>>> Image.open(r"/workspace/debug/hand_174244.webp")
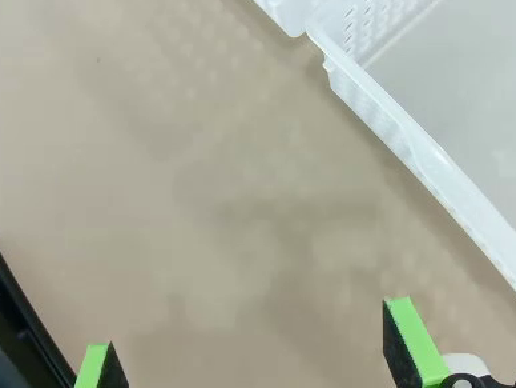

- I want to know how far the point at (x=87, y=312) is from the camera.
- About 23.9 centimetres.
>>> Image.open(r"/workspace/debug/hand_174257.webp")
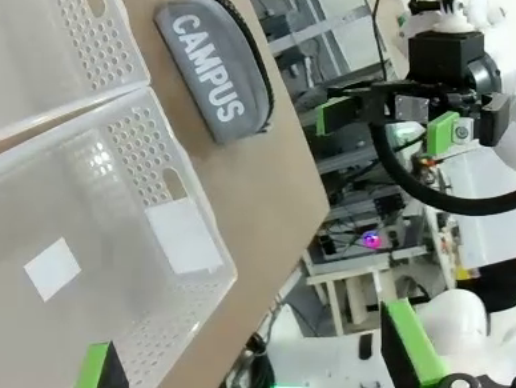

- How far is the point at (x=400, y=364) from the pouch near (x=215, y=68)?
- About 55.2 centimetres.
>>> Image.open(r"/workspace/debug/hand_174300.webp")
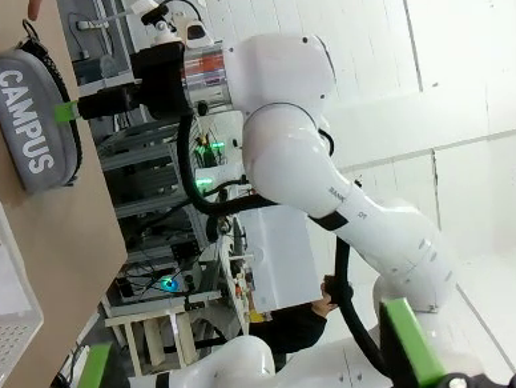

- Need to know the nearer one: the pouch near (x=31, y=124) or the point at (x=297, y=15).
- The pouch near (x=31, y=124).
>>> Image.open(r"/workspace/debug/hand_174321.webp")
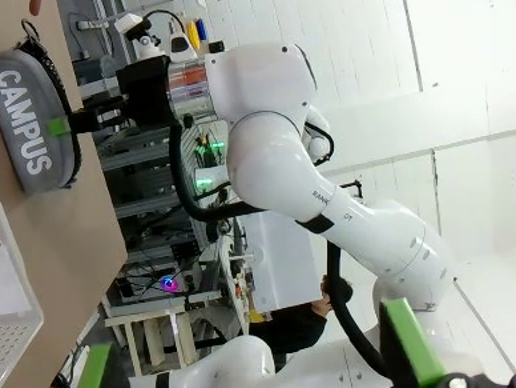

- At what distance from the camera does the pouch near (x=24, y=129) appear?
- About 61.4 centimetres.
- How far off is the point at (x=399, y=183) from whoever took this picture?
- About 425.2 centimetres.
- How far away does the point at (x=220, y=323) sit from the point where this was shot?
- About 377.2 centimetres.
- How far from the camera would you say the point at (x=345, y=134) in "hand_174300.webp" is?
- About 407.9 centimetres.
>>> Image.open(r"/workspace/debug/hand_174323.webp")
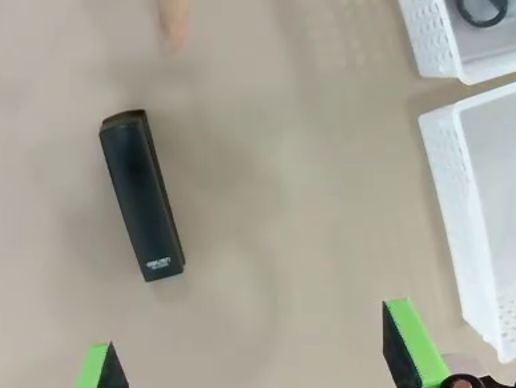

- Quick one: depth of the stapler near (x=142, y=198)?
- About 30.2 centimetres.
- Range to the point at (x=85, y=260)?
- About 33.5 centimetres.
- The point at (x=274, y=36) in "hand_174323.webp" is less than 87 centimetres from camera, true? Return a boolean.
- True
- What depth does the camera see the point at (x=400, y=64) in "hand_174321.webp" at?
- About 385.0 centimetres.
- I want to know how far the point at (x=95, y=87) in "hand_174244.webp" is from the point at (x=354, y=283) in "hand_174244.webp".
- About 17.7 centimetres.
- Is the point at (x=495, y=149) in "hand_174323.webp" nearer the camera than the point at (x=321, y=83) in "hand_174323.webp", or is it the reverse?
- The point at (x=321, y=83) in "hand_174323.webp".
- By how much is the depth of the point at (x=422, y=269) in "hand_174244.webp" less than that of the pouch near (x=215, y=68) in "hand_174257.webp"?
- 37.3 centimetres.
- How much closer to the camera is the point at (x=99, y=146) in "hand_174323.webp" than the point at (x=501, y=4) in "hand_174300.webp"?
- 330.8 centimetres.
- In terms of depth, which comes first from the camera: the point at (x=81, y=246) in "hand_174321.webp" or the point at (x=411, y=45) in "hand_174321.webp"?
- The point at (x=81, y=246) in "hand_174321.webp".
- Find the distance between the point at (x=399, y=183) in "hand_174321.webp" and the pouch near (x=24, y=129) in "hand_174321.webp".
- About 397.8 centimetres.
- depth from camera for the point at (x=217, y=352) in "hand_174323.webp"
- About 37.3 centimetres.
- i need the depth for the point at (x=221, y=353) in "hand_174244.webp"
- About 23.7 centimetres.
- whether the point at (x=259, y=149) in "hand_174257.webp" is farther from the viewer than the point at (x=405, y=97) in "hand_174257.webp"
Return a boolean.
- True
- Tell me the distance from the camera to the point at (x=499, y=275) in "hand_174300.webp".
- About 416.9 centimetres.
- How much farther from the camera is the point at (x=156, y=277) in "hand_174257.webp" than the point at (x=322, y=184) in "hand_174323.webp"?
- 12.8 centimetres.
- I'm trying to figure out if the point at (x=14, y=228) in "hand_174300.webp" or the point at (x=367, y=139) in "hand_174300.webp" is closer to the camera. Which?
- The point at (x=14, y=228) in "hand_174300.webp".
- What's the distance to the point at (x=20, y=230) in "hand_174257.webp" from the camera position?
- About 38.2 centimetres.
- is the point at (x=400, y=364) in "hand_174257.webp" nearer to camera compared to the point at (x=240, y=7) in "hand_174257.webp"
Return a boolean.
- True
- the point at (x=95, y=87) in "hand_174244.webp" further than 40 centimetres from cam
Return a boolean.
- False
